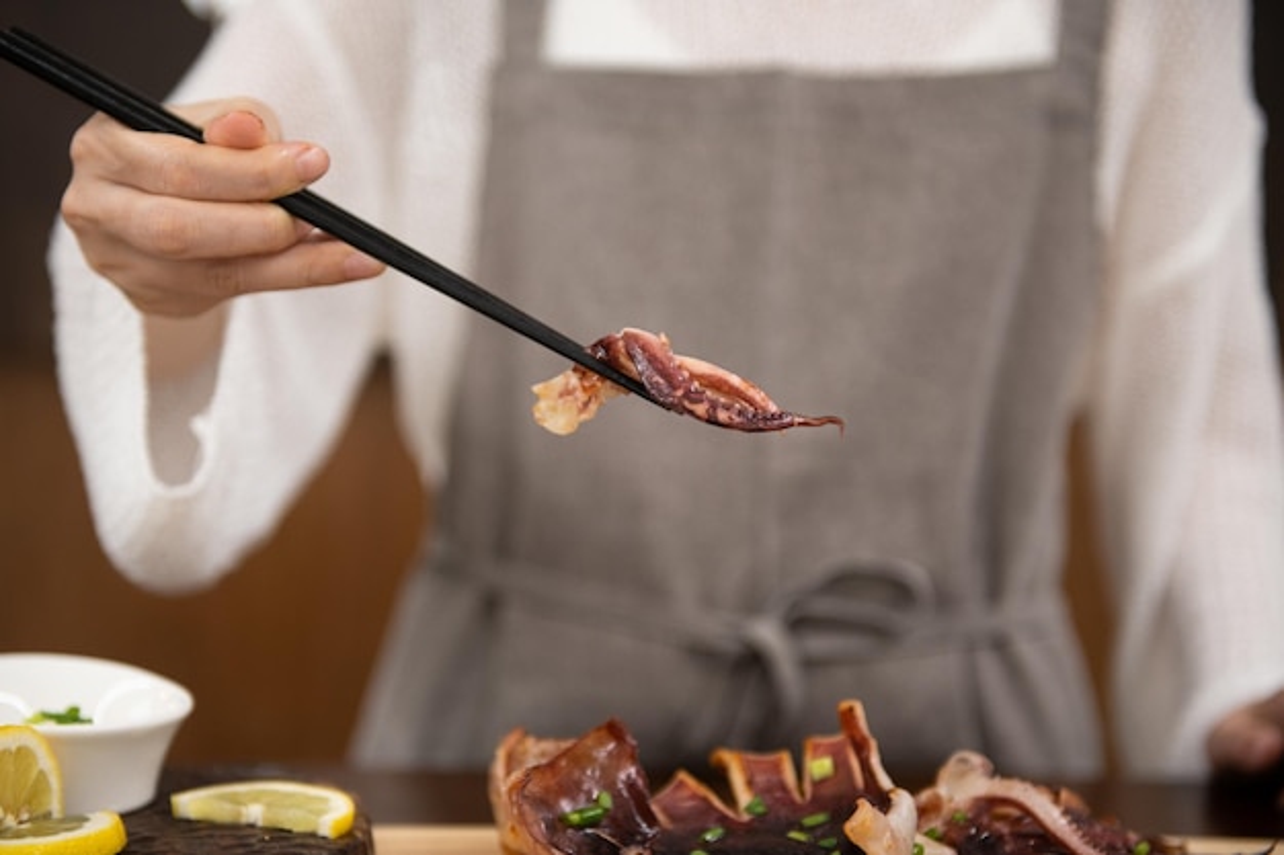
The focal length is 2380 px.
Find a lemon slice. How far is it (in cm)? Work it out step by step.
Position in the image: (269, 806)
Edges: (171, 800), (355, 810)
Apparent size = √((355 - 171)² + (810 - 800)²) = 184 px
Actual size ≈ 5.3 cm
Depth = focal length × actual size / apparent size = 2380 × 5.3 / 184 = 68.6 cm
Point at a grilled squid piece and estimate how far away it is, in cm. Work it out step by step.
Position in the image: (663, 386)
Edges: (536, 386), (839, 419)
Apparent size = √((839 - 536)² + (419 - 386)²) = 305 px
Actual size ≈ 8.5 cm
Depth = focal length × actual size / apparent size = 2380 × 8.5 / 305 = 66.3 cm
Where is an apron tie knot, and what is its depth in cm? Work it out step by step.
Position in the image: (829, 626)
Edges: (759, 665), (926, 571)
Apparent size = √((926 - 759)² + (665 - 571)²) = 192 px
Actual size ≈ 7.7 cm
Depth = focal length × actual size / apparent size = 2380 × 7.7 / 192 = 95.4 cm
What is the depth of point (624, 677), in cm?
95.5
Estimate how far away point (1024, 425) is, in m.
1.001
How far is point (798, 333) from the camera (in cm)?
96.9
